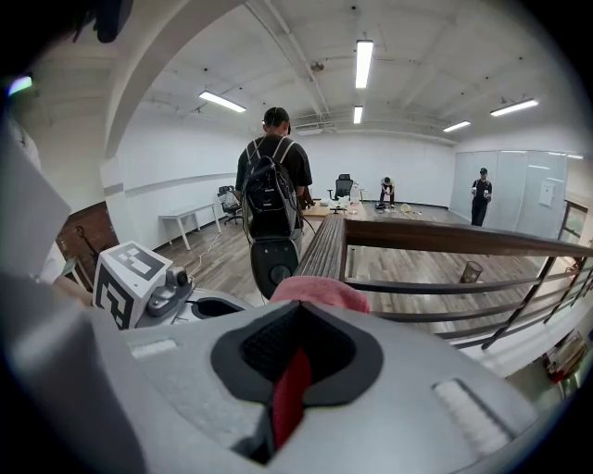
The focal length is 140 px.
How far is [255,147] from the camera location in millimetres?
764

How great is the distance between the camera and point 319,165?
194.24 inches

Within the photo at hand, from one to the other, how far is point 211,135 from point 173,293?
4.700m

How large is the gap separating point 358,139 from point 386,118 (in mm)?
1221

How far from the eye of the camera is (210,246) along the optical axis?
2.375 m

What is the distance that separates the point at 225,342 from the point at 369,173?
18.242ft

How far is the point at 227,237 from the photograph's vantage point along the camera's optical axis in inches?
108.89

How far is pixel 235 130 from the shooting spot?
377.2 cm

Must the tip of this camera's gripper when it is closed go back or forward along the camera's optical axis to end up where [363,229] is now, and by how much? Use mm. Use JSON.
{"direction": "forward", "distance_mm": 234}

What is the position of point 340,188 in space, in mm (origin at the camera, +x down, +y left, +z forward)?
(-1135, -997, 3317)

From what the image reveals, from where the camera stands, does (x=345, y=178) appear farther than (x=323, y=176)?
No

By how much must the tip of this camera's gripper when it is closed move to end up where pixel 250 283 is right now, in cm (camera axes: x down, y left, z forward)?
(50.7, 55.1, 138.7)

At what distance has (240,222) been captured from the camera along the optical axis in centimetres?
368.4

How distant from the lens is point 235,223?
3603 millimetres

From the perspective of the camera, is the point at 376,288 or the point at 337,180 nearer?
the point at 376,288

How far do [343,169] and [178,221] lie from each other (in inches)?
199.22

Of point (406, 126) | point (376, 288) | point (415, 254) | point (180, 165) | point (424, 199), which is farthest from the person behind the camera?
point (424, 199)

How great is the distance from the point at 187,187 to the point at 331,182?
4.532m

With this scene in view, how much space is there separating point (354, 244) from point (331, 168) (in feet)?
17.050

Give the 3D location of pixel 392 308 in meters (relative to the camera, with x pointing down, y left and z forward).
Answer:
(0.671, -0.830, 1.048)

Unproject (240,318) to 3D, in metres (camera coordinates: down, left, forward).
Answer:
(0.048, 0.034, 0.071)

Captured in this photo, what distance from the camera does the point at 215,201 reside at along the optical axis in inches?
144.32

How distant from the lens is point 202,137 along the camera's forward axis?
2.842 metres

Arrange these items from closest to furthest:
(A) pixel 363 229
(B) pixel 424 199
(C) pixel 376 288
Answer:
(A) pixel 363 229, (C) pixel 376 288, (B) pixel 424 199

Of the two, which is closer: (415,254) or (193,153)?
(415,254)

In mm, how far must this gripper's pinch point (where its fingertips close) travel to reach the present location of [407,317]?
610

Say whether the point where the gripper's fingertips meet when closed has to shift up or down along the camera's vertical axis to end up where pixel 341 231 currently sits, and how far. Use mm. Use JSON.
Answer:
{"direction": "up", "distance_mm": 58}
